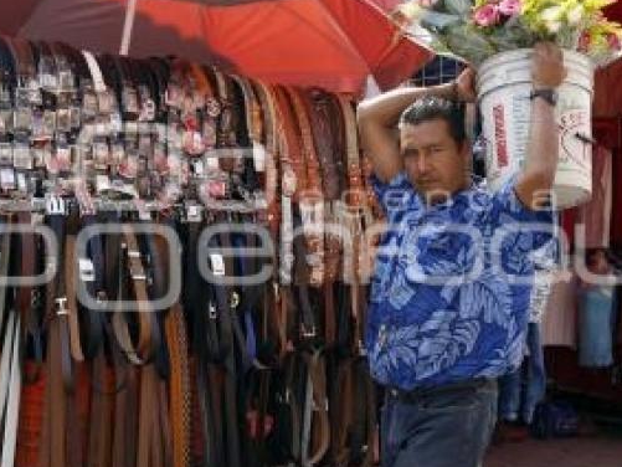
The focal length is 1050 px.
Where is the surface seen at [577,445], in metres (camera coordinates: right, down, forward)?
(1.75, 1.38, 6.85)

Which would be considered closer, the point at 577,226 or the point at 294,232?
the point at 294,232

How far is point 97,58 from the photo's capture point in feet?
12.2

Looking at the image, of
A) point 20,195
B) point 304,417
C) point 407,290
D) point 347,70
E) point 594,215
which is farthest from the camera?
point 594,215

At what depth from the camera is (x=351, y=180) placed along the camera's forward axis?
4.15 meters

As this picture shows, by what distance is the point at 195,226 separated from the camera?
378 centimetres

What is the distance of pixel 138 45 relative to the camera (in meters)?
5.10

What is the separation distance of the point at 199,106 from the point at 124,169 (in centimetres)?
39

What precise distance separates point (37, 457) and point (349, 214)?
147 centimetres

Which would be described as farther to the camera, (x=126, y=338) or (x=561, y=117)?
(x=126, y=338)

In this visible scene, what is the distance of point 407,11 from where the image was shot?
3.00m

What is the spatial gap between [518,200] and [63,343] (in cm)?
161

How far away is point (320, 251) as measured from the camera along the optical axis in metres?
4.02

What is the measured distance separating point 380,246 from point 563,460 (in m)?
3.83

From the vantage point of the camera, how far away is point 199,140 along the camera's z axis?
3814mm

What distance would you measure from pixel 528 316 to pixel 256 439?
1448mm

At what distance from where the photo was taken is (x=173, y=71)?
3817mm

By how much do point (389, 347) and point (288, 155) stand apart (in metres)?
1.33

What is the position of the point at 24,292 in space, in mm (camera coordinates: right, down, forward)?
(-925, 190, 3408)

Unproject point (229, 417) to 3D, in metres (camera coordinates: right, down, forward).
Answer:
(-0.30, 0.67, 3.82)

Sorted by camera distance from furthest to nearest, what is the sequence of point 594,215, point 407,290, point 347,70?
point 594,215
point 347,70
point 407,290

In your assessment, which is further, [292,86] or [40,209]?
[292,86]

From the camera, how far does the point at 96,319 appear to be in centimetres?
350
